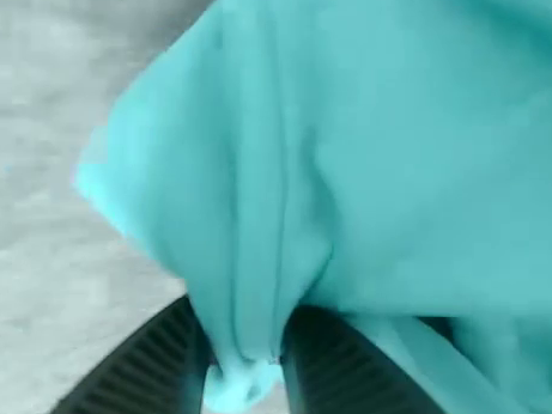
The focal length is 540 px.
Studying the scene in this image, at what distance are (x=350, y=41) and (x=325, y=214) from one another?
4.0 centimetres

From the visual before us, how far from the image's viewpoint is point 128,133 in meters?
0.13

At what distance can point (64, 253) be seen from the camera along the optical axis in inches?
6.33

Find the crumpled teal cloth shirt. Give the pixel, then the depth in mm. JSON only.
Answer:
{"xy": [436, 154], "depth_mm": 126}

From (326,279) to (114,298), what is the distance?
7.2 cm

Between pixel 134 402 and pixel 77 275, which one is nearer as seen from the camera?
pixel 134 402

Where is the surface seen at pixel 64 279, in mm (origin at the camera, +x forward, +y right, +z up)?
(165, -64, -22)

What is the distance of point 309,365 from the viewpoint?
10.6cm

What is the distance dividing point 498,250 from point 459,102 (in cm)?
3.7

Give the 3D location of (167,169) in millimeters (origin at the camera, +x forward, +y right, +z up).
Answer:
(126, -25, 9)

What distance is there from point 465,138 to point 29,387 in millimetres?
159

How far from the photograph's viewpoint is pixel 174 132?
123mm

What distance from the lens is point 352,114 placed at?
0.12 meters

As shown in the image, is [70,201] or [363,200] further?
[70,201]

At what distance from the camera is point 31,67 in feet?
0.45

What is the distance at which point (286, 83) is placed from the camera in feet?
0.40

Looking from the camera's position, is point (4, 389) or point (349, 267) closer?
point (349, 267)

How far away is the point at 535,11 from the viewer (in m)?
0.11
